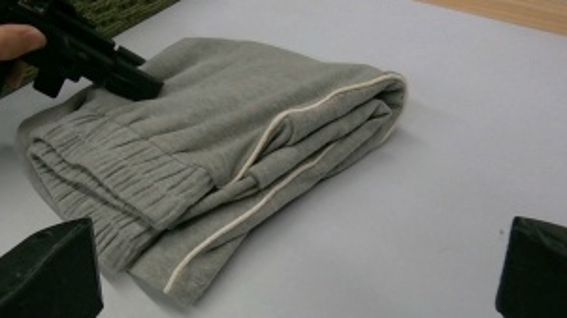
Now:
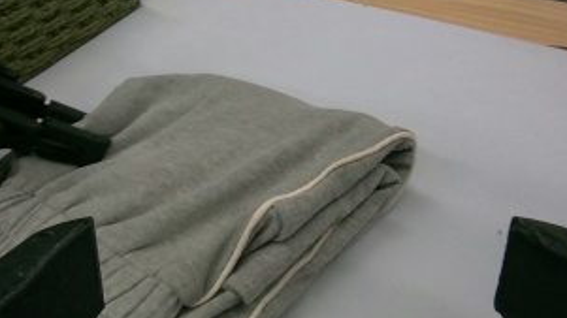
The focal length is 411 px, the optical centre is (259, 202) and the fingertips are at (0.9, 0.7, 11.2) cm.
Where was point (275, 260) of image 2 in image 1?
[286, 157]
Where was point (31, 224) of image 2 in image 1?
[101, 134]
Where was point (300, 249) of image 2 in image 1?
[306, 151]
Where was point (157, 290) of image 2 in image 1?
[196, 172]
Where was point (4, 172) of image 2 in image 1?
[82, 100]
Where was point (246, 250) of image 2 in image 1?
[265, 150]
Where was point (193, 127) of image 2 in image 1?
[232, 75]
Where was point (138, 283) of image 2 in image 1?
[181, 170]
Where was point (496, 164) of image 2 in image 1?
[478, 116]
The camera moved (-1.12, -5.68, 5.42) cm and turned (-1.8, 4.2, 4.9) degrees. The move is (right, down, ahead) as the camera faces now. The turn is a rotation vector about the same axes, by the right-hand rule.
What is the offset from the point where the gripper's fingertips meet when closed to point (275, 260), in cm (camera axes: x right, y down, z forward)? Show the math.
Match in image 1: (286, 157)
Lens distortion: small
With the camera's turn undone = (286, 157) rotated by (1.8, -4.2, -4.9) degrees = (251, 143)
Parallax in y = 143 − 260 = -117 px
Pixels from centre = 143 − 202 = -59 px
Depth = (focal length × move down − pixels from centre × move ahead) ÷ parallax = (411 × (-5.68) − (-59) × 5.42) ÷ (-117) = (-2334.48 − (-319.78)) ÷ (-117) = -2014.7 ÷ (-117) = 17.2 cm
Right of the camera = (x − centre x) × depth ÷ focal length = (275 − 259) × 17.2 ÷ 411 = 0.7 cm
Down from the camera = (y − centre y) × depth ÷ focal length = (260 − 202) × 17.2 ÷ 411 = 2.4 cm
Offset = (right, down, depth) − fingertips = (0.7, 2.4, 17.2) − (0.9, 0.7, 11.2) = (-0.2, 1.7, 6.0) cm
Would closing now pinch that exact spot? no
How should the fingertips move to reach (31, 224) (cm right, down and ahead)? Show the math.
Match in image 1: (101, 134)
Lens distortion: small
With the camera's turn undone = (101, 134) rotated by (1.8, -4.2, -4.9) degrees = (58, 134)
Parallax in y = 134 − 224 = -90 px
Pixels from centre = 134 − 202 = -68 px
Depth = (focal length × move down − pixels from centre × move ahead) ÷ parallax = (411 × (-5.68) − (-68) × 5.42) ÷ (-90) = (-2334.48 − (-368.56)) ÷ (-90) = -1965.92 ÷ (-90) = 21.8 cm
Right of the camera = (x − centre x) × depth ÷ focal length = (31 − 259) × 21.8 ÷ 411 = -12.1 cm
Down from the camera = (y − centre y) × depth ÷ focal length = (224 − 202) × 21.8 ÷ 411 = 1.2 cm
Offset = (right, down, depth) − fingertips = (-12.1, 1.2, 21.8) − (0.9, 0.7, 11.2) = (-13.0, 0.5, 10.6) cm
Would closing now pinch that exact spot? no
